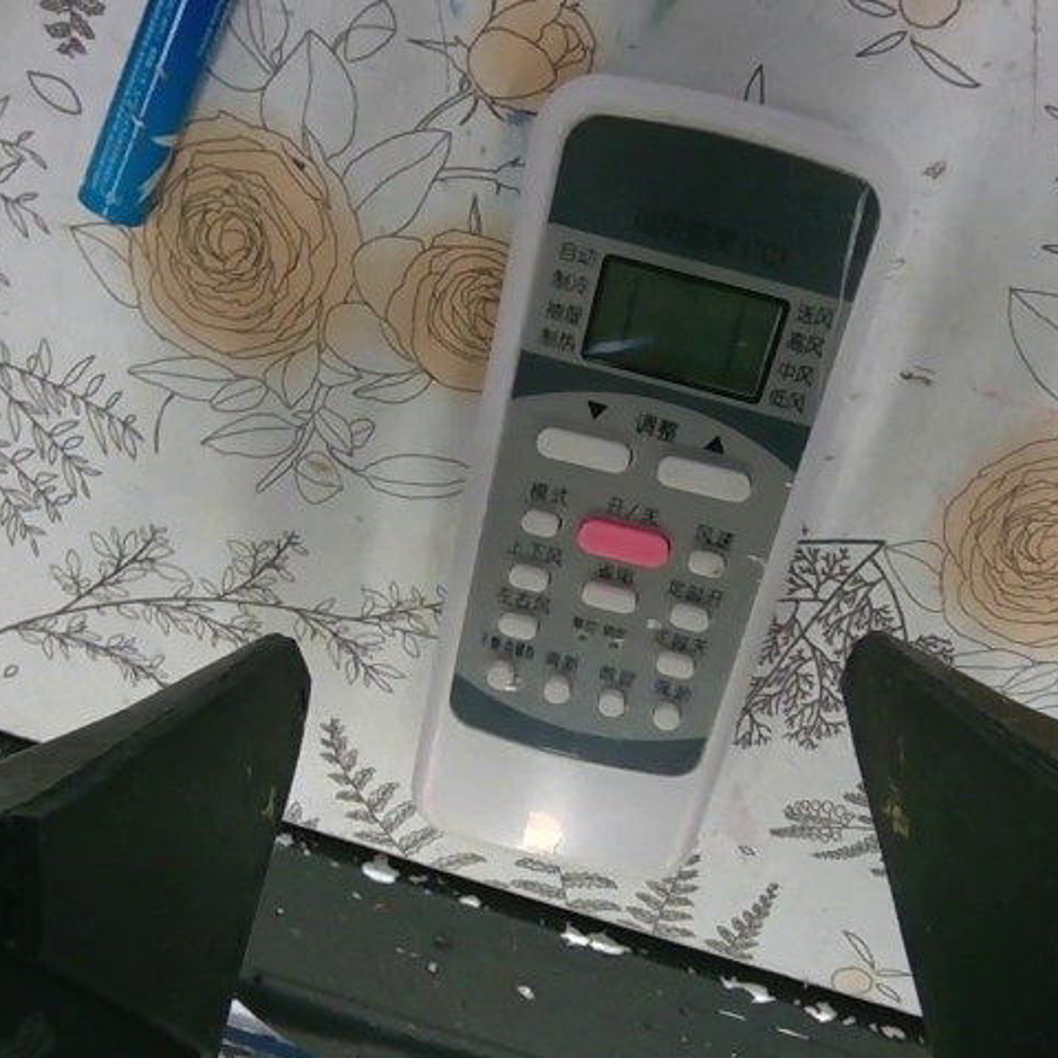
Ignore everything else; how wide is the remote control? Don't use digits.
Fifty-one millimetres.
how long is the remote control
Don't use digits.
One hundred thirty millimetres.
How far is it from the blue battery near (164, 67) over to the remote control near (704, 221)? Don't use digits.
Eighty-three millimetres.
